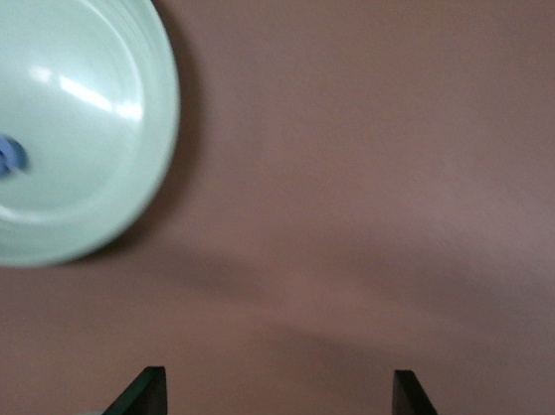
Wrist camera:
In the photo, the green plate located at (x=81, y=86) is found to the left of the gripper.
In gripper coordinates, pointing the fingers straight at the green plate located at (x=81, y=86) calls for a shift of 12.8 cm left and 15.2 cm up.
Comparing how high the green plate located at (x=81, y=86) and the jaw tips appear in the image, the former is higher.
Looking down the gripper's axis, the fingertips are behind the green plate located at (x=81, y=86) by 8.5 cm.
